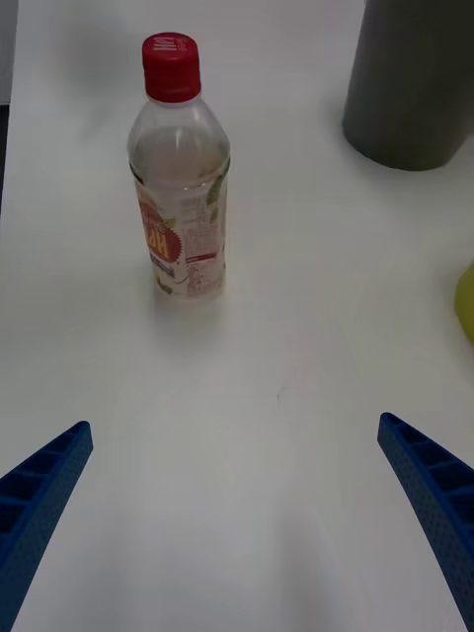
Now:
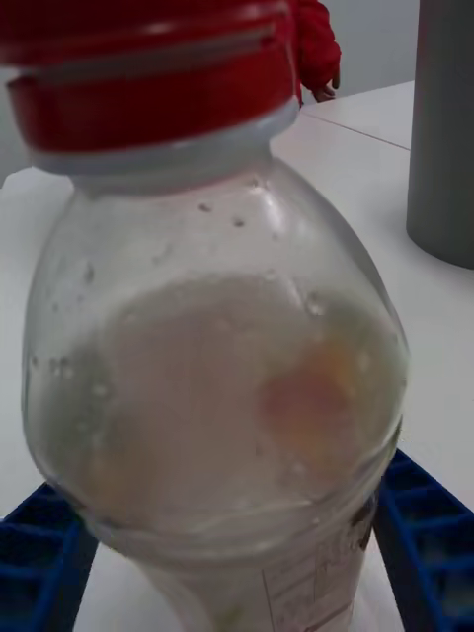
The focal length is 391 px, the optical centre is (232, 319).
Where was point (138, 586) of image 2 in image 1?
[134, 266]
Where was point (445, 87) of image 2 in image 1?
[374, 17]
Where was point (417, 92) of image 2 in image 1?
[365, 9]
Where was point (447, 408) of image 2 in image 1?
[305, 226]
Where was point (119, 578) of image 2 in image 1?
[125, 262]
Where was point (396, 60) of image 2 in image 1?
out of view
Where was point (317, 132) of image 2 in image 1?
out of view
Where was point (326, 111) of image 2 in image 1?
out of view
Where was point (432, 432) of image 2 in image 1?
[291, 234]
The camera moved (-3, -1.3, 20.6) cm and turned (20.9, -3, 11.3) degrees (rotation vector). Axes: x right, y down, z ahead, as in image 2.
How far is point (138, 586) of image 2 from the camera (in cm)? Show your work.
Same point in image 1: (134, 266)
Lens distortion: too large to triangulate
Depth by eye ≈ 17.0 cm
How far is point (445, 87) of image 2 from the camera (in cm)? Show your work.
Same point in image 1: (374, 17)
Lens distortion: too large to triangulate
Depth by eye ≈ 26.8 cm
